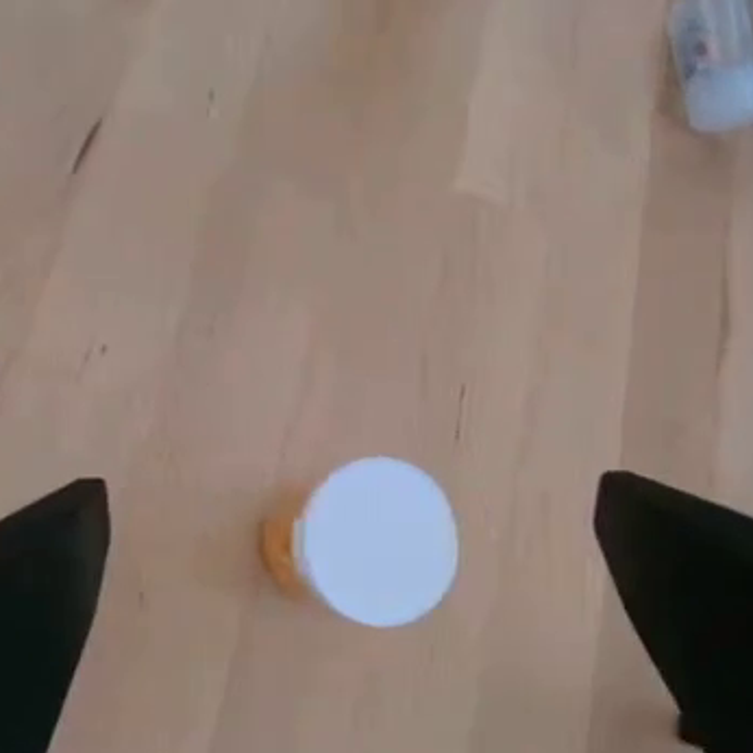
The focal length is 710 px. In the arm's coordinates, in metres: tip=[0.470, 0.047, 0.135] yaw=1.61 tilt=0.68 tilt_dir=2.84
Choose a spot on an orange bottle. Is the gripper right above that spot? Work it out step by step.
Orange bottle: pixel (358, 542)
Where the gripper would land: (216, 548)
Offset right in the picture ≈ 0.028 m
Offset up in the picture ≈ -0.001 m
Picture right, in the arm's axes = (cos(yaw), sin(yaw)) = (cos(1.61), sin(1.61)) = (-0.039, 0.999)
Picture up, in the arm's axes = (-sin(yaw), cos(yaw)) = (-0.999, -0.039)
Move = offset right × picture right + offset up × picture up = 0.028 × (-0.039, 0.999) + (-0.001) × (-0.999, -0.039) = (0.000, 0.028) m
New position = tip + move = (0.470, 0.047) + (0.000, 0.028) = (0.470, 0.075) m
Distance to move = √(0.000² + 0.028²) = 0.028 m
Lined up (within 0.02 m)? 0.028 ≥ 0.02, so no
